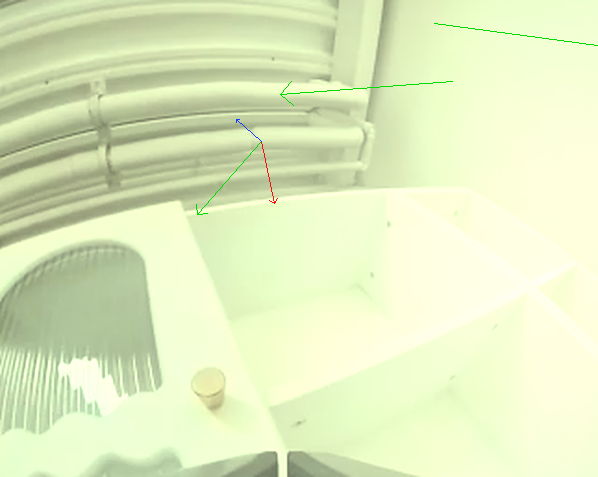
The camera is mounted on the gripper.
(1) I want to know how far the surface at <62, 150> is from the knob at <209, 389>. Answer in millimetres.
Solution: 1356
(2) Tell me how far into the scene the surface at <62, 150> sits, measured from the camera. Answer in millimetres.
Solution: 987
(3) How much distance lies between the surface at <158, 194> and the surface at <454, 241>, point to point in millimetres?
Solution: 959
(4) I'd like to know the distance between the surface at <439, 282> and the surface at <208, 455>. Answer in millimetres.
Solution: 468
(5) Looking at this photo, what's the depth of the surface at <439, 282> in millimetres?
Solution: 469
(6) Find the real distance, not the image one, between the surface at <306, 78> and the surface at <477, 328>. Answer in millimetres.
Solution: 1476
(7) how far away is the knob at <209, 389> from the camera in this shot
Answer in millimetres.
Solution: 137
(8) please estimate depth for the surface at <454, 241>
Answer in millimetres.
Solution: 439
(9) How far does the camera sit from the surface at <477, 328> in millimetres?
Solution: 298
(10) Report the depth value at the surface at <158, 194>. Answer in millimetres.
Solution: 987
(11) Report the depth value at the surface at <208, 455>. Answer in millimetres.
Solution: 114
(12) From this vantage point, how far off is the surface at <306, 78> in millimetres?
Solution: 1430
